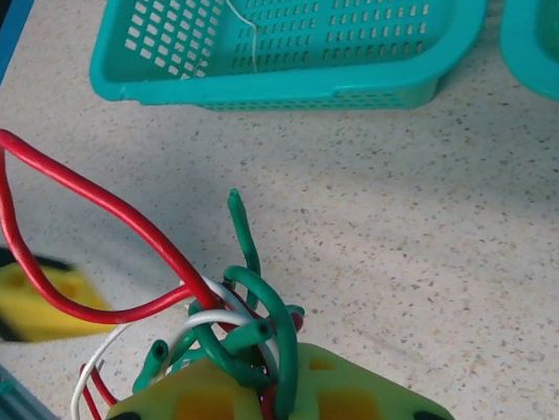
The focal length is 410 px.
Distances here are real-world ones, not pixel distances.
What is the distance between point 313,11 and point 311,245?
198mm

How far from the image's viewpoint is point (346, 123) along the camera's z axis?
0.313 metres

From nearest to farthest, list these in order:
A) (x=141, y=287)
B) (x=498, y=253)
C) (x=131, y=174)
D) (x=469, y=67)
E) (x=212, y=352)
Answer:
(x=212, y=352)
(x=498, y=253)
(x=469, y=67)
(x=141, y=287)
(x=131, y=174)

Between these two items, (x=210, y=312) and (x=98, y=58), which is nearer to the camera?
(x=210, y=312)

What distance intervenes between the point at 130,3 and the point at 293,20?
133 mm

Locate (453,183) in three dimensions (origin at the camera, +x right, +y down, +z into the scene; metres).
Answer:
(0.112, -0.017, 0.268)

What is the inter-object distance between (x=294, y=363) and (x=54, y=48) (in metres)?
0.598

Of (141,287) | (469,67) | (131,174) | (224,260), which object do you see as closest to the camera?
(469,67)

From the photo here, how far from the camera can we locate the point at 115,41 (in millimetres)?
304

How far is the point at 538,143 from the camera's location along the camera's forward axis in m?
0.251

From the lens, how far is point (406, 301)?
265mm

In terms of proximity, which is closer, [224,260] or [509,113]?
[509,113]

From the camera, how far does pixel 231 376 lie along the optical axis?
0.241ft

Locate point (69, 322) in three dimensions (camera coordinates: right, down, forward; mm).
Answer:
(-106, 57, 204)

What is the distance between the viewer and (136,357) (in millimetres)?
352

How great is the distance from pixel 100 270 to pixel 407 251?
0.950 feet

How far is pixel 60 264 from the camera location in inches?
8.15

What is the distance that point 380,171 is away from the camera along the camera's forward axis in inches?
11.50

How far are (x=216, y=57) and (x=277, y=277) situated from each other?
8.22 inches

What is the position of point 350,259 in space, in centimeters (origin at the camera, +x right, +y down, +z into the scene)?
(4.9, 3.4, 28.7)

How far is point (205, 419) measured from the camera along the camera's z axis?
0.070 m

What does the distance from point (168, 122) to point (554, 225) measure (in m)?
0.326

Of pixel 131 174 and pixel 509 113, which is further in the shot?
pixel 131 174
